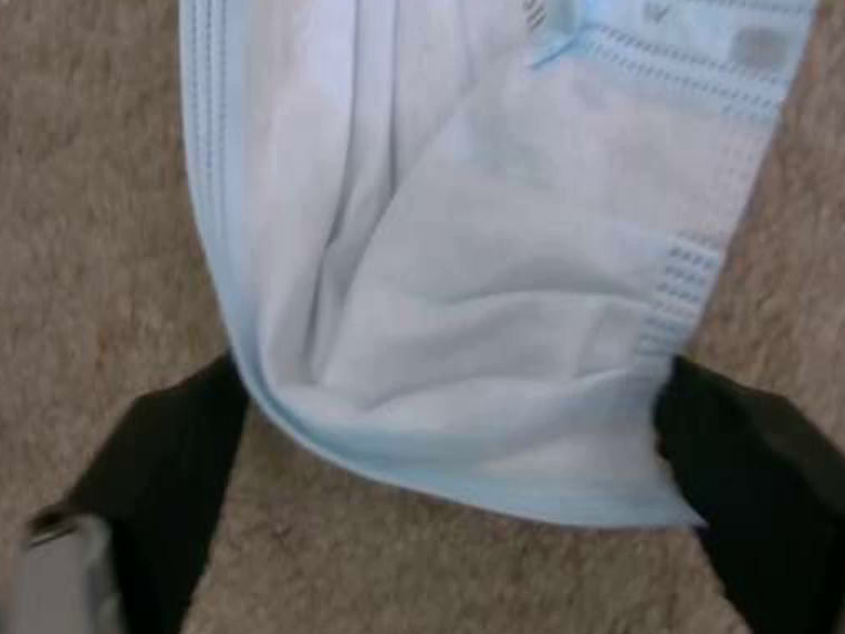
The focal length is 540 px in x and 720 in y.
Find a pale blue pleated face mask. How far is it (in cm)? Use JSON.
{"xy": [472, 185], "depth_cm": 11.9}
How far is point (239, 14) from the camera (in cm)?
11.2
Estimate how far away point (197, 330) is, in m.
0.131
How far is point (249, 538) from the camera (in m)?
0.135
